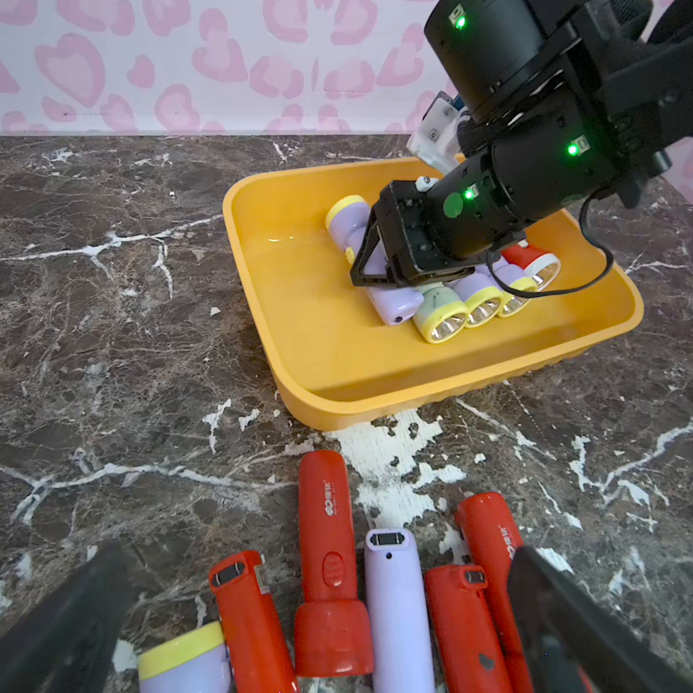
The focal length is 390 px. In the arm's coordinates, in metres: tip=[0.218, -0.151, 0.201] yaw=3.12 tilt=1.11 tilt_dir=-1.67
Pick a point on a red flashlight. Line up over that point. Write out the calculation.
Red flashlight: at (256, 651)
Spot straight below the gripper: (272, 612)
Gap right in the picture ≈ -0.008 m
Gap up in the picture ≈ -0.016 m
Picture right, in the arm's axes = (cos(yaw), sin(yaw)) = (cos(3.12), sin(3.12)) = (-1.000, 0.022)
Picture up, in the arm's axes = (-sin(yaw), cos(yaw)) = (-0.022, -1.000)
Move = gap right · picture right + gap up · picture up = -0.008 · (-1.000, 0.022) + (-0.016) · (-0.022, -1.000) = (0.008, 0.016) m
Target = tip + move = (0.218, -0.151) + (0.008, 0.016) = (0.226, -0.135) m
Distance to move = √(0.008² + 0.016²) = 0.018 m
Already lined up (within 0.02 m)? 0.018 < 0.02, so yes
